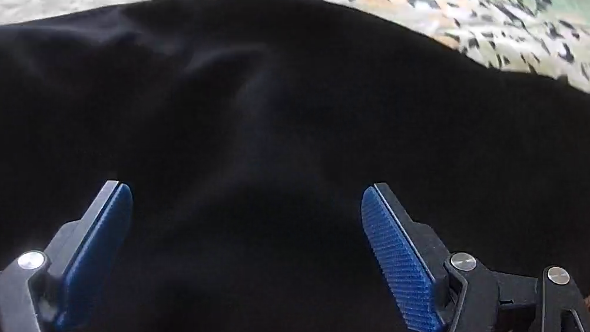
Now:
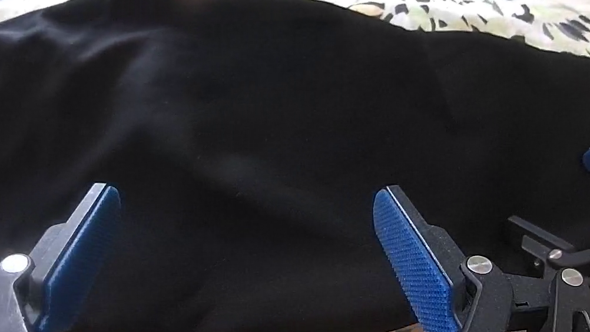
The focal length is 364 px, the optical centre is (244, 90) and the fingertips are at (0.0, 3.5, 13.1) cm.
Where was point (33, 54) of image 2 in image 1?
[123, 60]
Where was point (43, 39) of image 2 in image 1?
[133, 44]
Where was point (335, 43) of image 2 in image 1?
[422, 73]
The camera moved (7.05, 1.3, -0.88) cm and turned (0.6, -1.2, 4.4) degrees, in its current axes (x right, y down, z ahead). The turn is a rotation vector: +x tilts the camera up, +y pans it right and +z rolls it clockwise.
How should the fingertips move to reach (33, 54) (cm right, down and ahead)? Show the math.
In image 1: (123, 60)
Lens distortion: too large to triangulate
Depth ~ 20.3 cm
Right of the camera ~ -13.4 cm
Down from the camera ~ -2.3 cm
From the fingertips = (right, down, depth) - fingertips = (-13.4, -2.3, 20.3) - (0.0, 3.5, 13.1) = (-13.4, -5.8, 7.2) cm
Is that point where the fingertips would close? no
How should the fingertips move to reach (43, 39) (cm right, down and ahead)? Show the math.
In image 1: (133, 44)
Lens distortion: too large to triangulate
Depth ~ 21.2 cm
Right of the camera ~ -13.3 cm
Down from the camera ~ -3.3 cm
From the fingertips = (right, down, depth) - fingertips = (-13.3, -3.3, 21.2) - (0.0, 3.5, 13.1) = (-13.3, -6.8, 8.1) cm
Is that point where the fingertips would close? no
